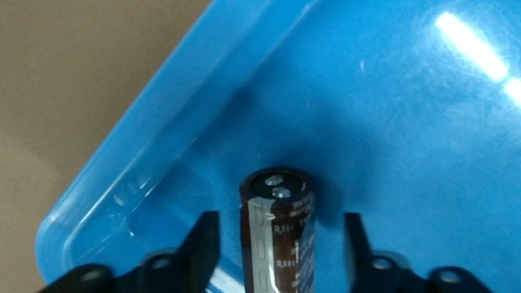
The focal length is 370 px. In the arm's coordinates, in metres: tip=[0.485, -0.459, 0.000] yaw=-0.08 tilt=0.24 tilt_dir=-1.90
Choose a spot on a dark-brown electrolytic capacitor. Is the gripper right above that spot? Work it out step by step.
Dark-brown electrolytic capacitor: at (278, 252)
Where the gripper would land: (280, 243)
Error right in the picture ≈ 0.003 m
Error up in the picture ≈ 0.016 m, ignoring height (the point only appears below the landing spot because of the viewpoint)
Picture right, in the arm's axes = (cos(yaw), sin(yaw)) = (cos(-0.08), sin(-0.08)) = (0.997, -0.080)
Picture up, in the arm's axes = (-sin(yaw), cos(yaw)) = (0.080, 0.997)
Move = error right · picture right + error up · picture up = 0.003 · (0.997, -0.080) + 0.016 · (0.080, 0.997) = (0.004, 0.016) m
New position = tip + move = (0.485, -0.459) + (0.004, 0.016) = (0.489, -0.443) m
Length of the move = √(0.004² + 0.016²) = 0.016 m
Lined up (within 0.02 m)? 0.016 < 0.02, so yes
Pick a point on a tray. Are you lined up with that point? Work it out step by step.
Tray: at (451, 64)
Where the gripper would land: (280, 243)
Error right in the picture ≈ 0.068 m
Error up in the picture ≈ 0.081 m
Picture right, in the arm's axes = (cos(yaw), sin(yaw)) = (cos(-0.08), sin(-0.08)) = (0.997, -0.080)
Picture up, in the arm's axes = (-sin(yaw), cos(yaw)) = (0.080, 0.997)
Move = error right · picture right + error up · picture up = 0.068 · (0.997, -0.080) + 0.081 · (0.080, 0.997) = (0.074, 0.075) m
New position = tip + move = (0.485, -0.459) + (0.074, 0.075) = (0.559, -0.384) m
Length of the move = √(0.074² + 0.075²) = 0.105 m
Lined up (within 0.02 m)? 0.105 ≥ 0.02, so no
